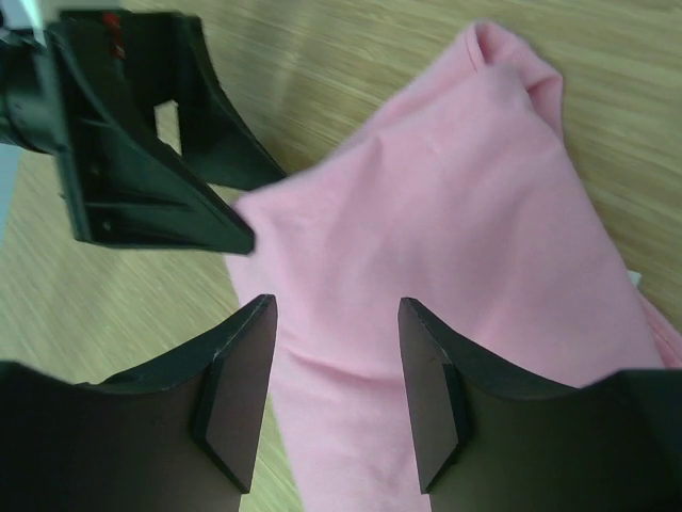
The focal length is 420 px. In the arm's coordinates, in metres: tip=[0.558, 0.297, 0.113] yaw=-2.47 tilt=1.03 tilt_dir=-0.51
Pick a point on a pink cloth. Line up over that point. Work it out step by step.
Pink cloth: pixel (453, 205)
Where the gripper would land: (398, 298)
Offset right in the image ≈ 0.024 m
Offset up in the image ≈ 0.043 m
Image right, in the arm's axes = (cos(yaw), sin(yaw)) = (cos(-2.47), sin(-2.47)) = (-0.783, -0.622)
Image up, in the arm's axes = (-sin(yaw), cos(yaw)) = (0.622, -0.783)
Move = offset right * image right + offset up * image up = 0.024 * (-0.783, -0.622) + 0.043 * (0.622, -0.783) = (0.008, -0.049) m
New position = tip + move = (0.558, 0.297) + (0.008, -0.049) = (0.566, 0.248) m
Distance to move = sqrt(0.008^2 + (-0.049)^2) = 0.050 m
Already lined up (within 0.02 m)? 0.050 >= 0.02, so no
